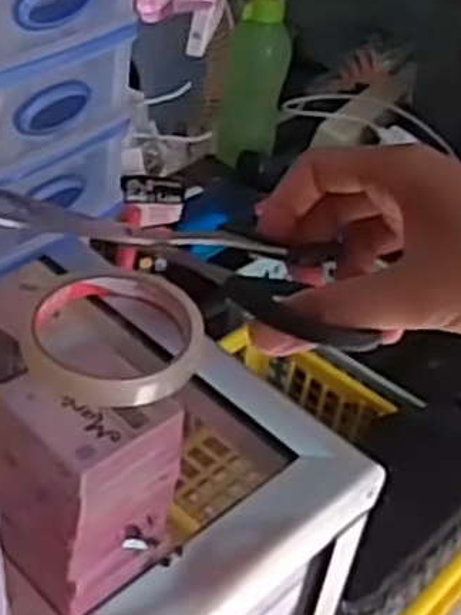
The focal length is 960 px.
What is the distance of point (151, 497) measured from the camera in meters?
0.557

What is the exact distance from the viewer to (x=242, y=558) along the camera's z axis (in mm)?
407

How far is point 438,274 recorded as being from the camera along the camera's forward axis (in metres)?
0.297

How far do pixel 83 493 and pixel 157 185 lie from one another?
0.846 feet

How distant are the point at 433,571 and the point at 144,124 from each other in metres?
0.380

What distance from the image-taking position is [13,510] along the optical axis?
0.568 meters

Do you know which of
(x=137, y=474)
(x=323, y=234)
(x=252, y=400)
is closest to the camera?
(x=323, y=234)

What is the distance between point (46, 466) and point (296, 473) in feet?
0.492

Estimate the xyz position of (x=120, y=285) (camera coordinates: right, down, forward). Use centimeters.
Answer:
(-5.9, -1.2, 51.3)

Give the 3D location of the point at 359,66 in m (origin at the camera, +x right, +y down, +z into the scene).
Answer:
(0.233, -0.438, 1.731)

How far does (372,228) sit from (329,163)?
3.5cm

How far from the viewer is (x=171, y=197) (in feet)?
2.237

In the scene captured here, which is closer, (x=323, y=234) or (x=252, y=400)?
(x=323, y=234)

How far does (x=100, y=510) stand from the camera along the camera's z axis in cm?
52.2

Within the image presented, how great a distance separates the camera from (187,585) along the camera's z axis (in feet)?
1.287

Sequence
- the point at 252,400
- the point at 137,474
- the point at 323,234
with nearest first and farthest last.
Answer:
the point at 323,234 → the point at 252,400 → the point at 137,474

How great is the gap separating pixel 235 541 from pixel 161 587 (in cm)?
3.8

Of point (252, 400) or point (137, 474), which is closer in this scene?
point (252, 400)

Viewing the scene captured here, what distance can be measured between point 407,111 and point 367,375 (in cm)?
49.7

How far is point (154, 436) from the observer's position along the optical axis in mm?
526

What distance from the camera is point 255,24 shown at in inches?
39.46

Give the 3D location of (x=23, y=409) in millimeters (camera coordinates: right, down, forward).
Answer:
(-111, 54, 511)
